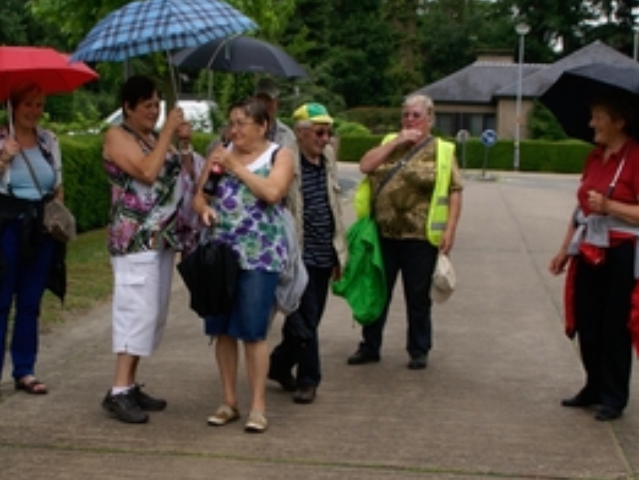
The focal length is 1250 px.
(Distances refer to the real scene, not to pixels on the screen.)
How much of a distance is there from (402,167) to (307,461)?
2753 millimetres

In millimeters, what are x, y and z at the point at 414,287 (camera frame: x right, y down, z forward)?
(633, 321, 8451)

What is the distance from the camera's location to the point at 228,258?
652 cm

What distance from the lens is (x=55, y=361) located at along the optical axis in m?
8.50

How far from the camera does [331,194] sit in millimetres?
7688

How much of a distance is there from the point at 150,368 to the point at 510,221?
617 inches

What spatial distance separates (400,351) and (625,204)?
9.16 ft

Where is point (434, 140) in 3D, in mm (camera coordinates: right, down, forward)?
(758, -659, 8419)

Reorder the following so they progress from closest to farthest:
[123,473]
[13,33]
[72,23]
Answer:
[123,473] → [72,23] → [13,33]

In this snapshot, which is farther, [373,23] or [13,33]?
[373,23]

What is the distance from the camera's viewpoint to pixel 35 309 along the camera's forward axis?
723 centimetres

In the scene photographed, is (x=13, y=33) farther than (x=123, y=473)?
Yes

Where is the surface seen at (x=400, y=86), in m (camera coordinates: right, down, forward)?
(4.68, -8.97, 74.03)

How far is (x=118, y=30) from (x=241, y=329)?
1713 millimetres

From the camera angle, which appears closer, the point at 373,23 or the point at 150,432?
the point at 150,432

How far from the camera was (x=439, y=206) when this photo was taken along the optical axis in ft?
27.2

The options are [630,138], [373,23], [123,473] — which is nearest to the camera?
[123,473]

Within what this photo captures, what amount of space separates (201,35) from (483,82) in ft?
211

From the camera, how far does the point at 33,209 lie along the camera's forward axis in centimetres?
697

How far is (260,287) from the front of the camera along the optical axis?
660 centimetres

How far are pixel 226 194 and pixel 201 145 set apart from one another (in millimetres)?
17392

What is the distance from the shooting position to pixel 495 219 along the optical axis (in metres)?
23.9

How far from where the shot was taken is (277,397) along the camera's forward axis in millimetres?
7513
